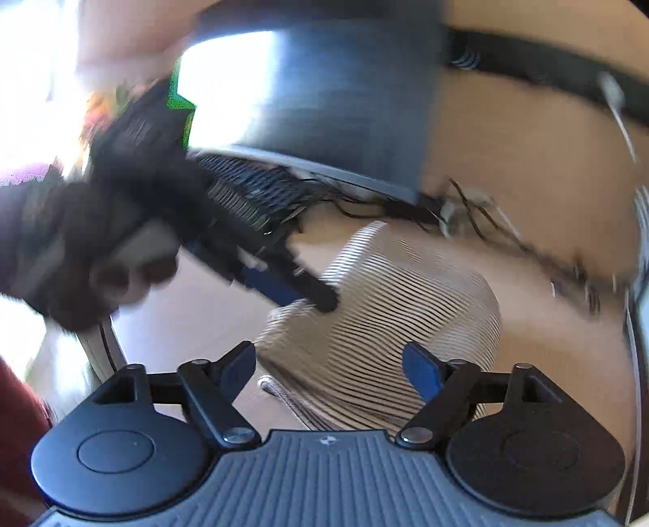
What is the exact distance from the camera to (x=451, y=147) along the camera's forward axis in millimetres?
482

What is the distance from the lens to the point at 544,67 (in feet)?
0.95

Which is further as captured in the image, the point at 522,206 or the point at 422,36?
the point at 522,206

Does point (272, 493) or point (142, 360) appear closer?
point (272, 493)

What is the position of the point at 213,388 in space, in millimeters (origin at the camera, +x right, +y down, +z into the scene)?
(-32, 31, 73)

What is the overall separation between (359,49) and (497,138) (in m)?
0.27

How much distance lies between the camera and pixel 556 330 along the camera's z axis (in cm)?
30.0

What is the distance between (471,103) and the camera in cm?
42.2

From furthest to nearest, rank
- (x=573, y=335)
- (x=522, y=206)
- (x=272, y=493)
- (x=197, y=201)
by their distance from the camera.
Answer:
(x=522, y=206)
(x=573, y=335)
(x=197, y=201)
(x=272, y=493)

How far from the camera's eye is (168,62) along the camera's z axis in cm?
122.6

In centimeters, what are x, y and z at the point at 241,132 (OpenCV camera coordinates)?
(-18.8, -29.9, 56.3)

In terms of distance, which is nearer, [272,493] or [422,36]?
[272,493]

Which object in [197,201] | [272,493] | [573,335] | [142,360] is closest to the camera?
[272,493]

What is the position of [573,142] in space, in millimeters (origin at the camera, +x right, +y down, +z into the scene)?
(386, -212, 327)

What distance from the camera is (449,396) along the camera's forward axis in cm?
7.2

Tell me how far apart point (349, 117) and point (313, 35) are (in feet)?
0.56

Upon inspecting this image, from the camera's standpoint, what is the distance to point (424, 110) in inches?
12.34

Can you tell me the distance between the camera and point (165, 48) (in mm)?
1231

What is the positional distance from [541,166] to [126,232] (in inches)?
21.52

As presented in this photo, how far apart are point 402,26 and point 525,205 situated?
0.35 metres

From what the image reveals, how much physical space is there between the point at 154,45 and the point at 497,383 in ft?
6.78

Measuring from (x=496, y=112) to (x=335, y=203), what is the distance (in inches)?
13.74

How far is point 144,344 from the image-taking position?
0.26 meters
